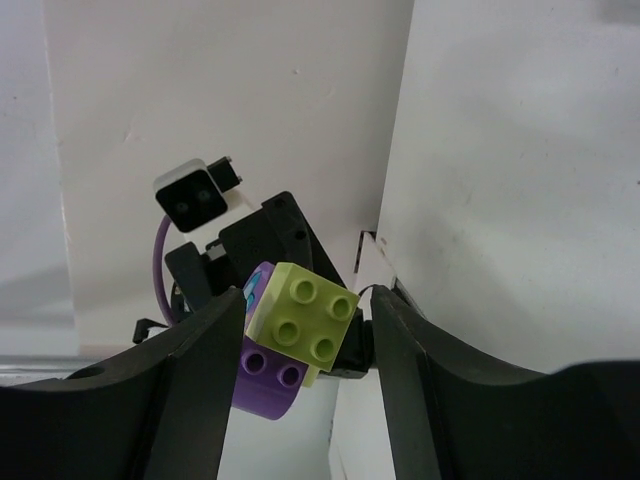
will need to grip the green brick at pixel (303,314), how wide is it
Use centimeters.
approx. 3.5 centimeters
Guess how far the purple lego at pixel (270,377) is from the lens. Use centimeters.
approx. 16.1 centimeters
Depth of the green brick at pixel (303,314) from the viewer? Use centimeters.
approx. 15.1 centimeters
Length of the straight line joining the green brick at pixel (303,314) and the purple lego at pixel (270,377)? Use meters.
approx. 0.033 meters
